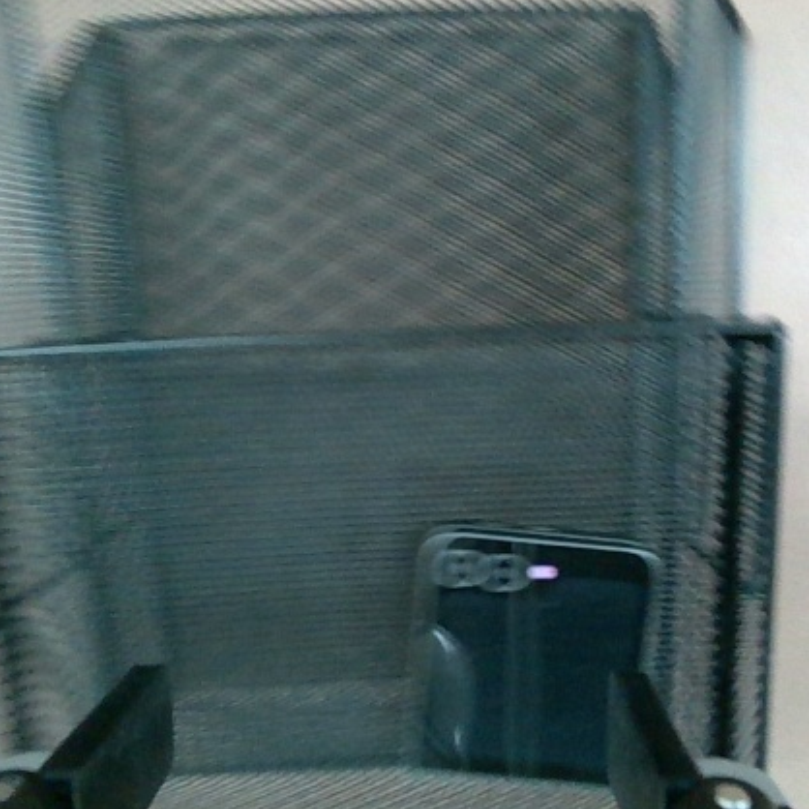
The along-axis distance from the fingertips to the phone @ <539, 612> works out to 7cm.
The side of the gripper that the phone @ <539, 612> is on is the right.
